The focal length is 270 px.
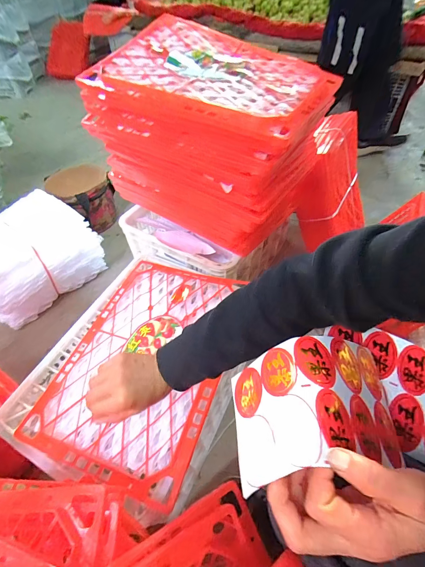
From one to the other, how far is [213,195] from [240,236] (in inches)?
3.97

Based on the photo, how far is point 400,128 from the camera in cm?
203.8

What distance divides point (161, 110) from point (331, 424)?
509mm

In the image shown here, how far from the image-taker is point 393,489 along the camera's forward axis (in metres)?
0.18

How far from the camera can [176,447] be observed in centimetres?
43.0

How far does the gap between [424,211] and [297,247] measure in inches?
16.47

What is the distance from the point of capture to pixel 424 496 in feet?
0.59

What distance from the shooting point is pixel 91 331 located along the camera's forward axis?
56.8 centimetres

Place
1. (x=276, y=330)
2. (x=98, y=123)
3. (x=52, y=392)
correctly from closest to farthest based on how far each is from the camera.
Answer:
(x=276, y=330), (x=52, y=392), (x=98, y=123)

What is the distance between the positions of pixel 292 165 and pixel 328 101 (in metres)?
0.15

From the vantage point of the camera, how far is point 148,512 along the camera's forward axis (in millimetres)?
391

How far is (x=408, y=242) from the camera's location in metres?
0.23

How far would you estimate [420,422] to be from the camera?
0.29 meters

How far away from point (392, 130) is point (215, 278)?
2.27 meters

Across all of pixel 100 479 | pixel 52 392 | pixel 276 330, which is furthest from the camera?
pixel 52 392

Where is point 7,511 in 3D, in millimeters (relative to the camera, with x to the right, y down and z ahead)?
(-250, 278, 336)

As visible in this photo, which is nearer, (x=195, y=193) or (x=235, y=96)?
(x=235, y=96)

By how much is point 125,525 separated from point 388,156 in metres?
2.05

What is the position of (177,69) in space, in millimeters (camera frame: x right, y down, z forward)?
(-60, -369, 474)

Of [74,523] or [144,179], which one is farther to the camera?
[144,179]

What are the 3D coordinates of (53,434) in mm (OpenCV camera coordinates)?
(-259, 245, 447)

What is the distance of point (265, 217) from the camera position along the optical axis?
51.3 centimetres

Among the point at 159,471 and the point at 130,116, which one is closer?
the point at 159,471
